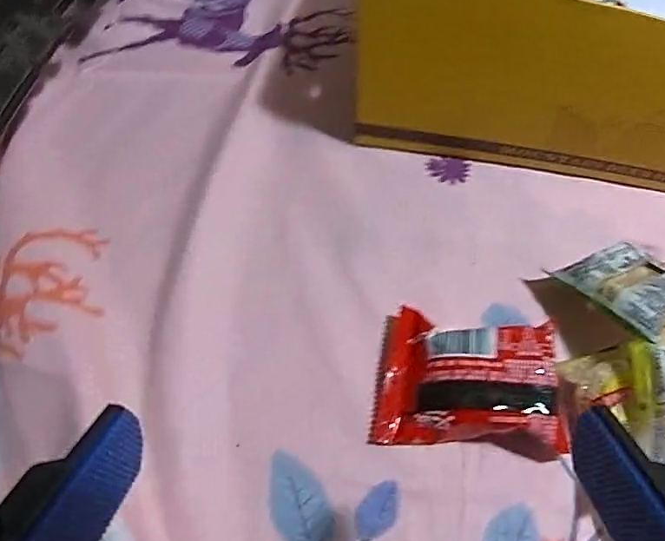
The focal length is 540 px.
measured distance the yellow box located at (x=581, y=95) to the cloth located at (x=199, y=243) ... 22 centimeters.
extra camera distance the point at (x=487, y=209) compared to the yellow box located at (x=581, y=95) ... 4 centimeters.
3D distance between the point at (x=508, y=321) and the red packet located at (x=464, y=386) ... 6 centimeters.
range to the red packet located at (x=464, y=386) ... 21 centimeters.
